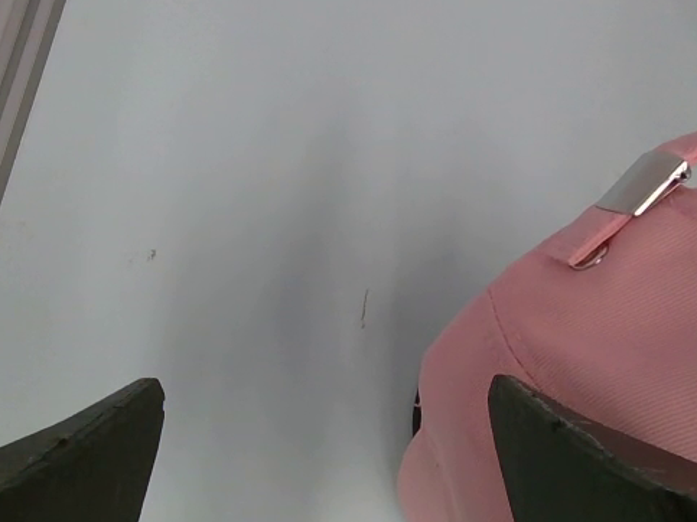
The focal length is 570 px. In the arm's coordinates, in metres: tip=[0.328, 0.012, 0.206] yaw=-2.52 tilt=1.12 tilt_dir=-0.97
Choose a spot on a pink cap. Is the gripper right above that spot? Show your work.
Pink cap: pixel (661, 341)
Where the gripper would land: (319, 430)
Gap right in the picture ≈ 0.082 m
Gap up in the picture ≈ 0.009 m
Picture right, in the arm's axes = (cos(yaw), sin(yaw)) = (cos(-2.52), sin(-2.52)) = (-0.813, -0.582)
Picture up, in the arm's axes = (-sin(yaw), cos(yaw)) = (0.582, -0.813)
Move = gap right · picture right + gap up · picture up = 0.082 · (-0.813, -0.582) + 0.009 · (0.582, -0.813) = (-0.061, -0.055) m
Goal = tip + move = (0.328, 0.012) + (-0.061, -0.055) = (0.267, -0.043) m
Distance to move = √((-0.061)² + (-0.055)²) = 0.082 m
Lined up (within 0.02 m)? 0.082 ≥ 0.02, so no
